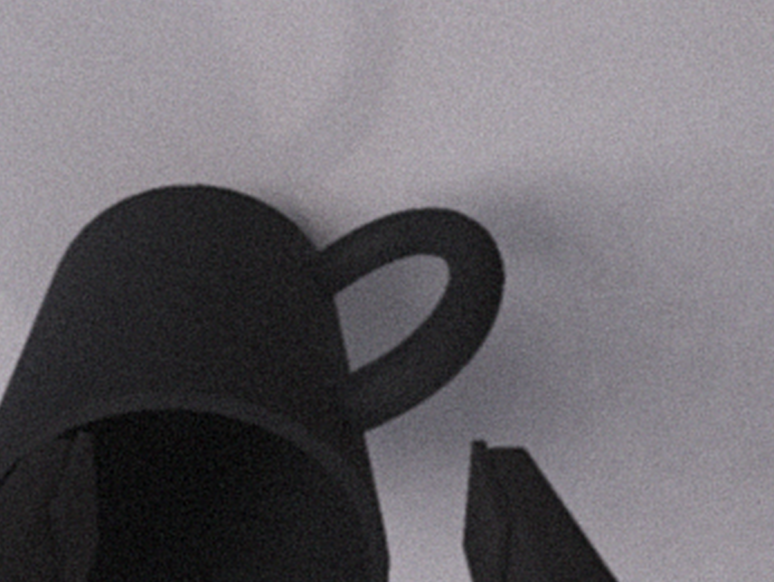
Estimate the distance from the fingertips to the mug. Answer in a sentence.
From the end effector fingertips to the mug it is 0.096 metres.
Tell me the along-axis distance from the gripper's tips to point (282, 515). Answer in a sentence.
The gripper's remaining advance to be level with point (282, 515) is 0.060 metres.
I want to point straight at point (282, 515). In my camera view, up or down? Answer in a sentence.
Going by the hand-eye camera, the hand must shift toward point (282, 515) down.
